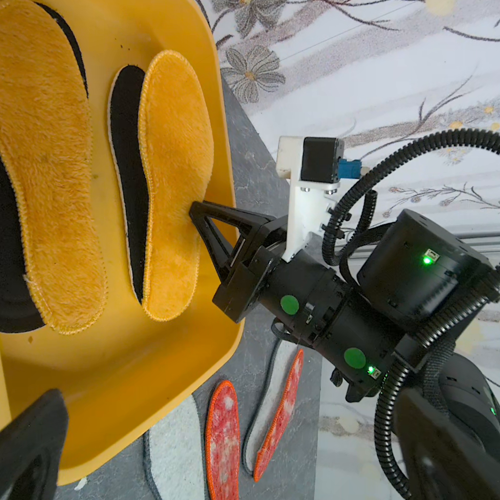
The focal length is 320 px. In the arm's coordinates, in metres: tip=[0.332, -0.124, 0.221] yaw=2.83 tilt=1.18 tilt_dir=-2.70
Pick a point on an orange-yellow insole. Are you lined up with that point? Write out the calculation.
Orange-yellow insole: pixel (40, 167)
Going straight down, the gripper lands at: (1, 366)
Gap right in the picture ≈ 0.022 m
Gap up in the picture ≈ 0.114 m
Picture right, in the arm's axes = (cos(yaw), sin(yaw)) = (cos(2.83), sin(2.83)) = (-0.952, 0.307)
Picture up, in the arm's axes = (-sin(yaw), cos(yaw)) = (-0.307, -0.952)
Move = gap right · picture right + gap up · picture up = 0.022 · (-0.952, 0.307) + 0.114 · (-0.307, -0.952) = (-0.056, -0.102) m
Goal = tip + move = (0.332, -0.124) + (-0.056, -0.102) = (0.276, -0.226) m
Distance to move = √((-0.056)² + (-0.102)²) = 0.116 m
Lined up (within 0.02 m)? 0.116 ≥ 0.02, so no
